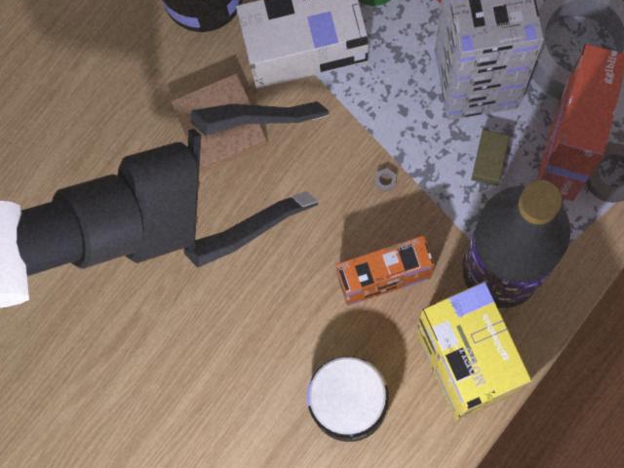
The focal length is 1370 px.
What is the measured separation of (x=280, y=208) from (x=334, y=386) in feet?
0.533

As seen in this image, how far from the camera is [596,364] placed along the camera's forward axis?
2.180m

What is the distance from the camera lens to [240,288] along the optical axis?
4.305 feet

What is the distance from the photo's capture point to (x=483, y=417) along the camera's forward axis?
127.9 cm

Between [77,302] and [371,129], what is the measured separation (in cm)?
33.0

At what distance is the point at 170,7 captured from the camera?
131.5cm

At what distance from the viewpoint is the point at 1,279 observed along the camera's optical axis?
97.9cm

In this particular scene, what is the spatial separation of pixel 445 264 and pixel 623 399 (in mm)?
963

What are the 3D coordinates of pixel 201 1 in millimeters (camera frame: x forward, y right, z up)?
(1277, -103, 216)

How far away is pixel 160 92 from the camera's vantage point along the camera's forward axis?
1.353 meters

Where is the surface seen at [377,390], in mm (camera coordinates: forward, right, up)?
(1188, 57, -136)

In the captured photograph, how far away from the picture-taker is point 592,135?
114.6cm

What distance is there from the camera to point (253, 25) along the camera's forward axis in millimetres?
1283

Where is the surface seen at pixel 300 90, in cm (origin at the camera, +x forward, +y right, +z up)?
(134.8, -1.1, 14.1)

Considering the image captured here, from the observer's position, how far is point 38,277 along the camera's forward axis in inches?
52.06
